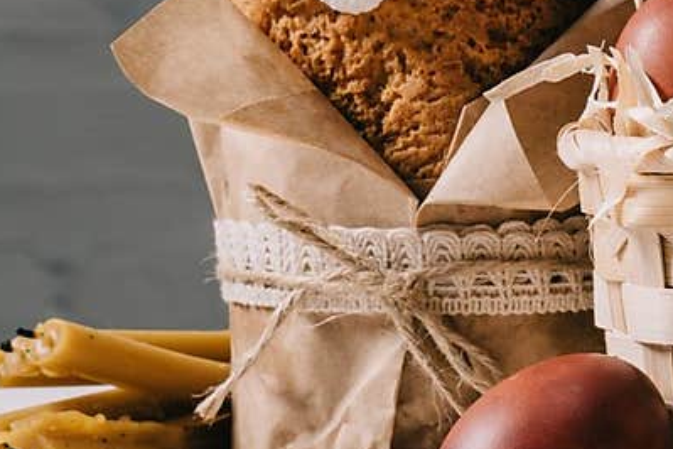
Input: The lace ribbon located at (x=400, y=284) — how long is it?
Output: 8 centimeters
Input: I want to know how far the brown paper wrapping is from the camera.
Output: 77 centimeters
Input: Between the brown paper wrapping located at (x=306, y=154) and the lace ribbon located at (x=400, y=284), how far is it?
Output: 4 centimeters
